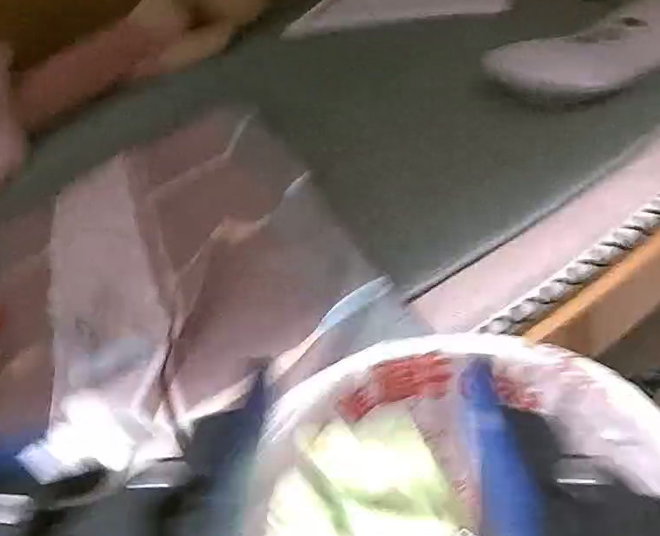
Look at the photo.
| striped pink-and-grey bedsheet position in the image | not found |
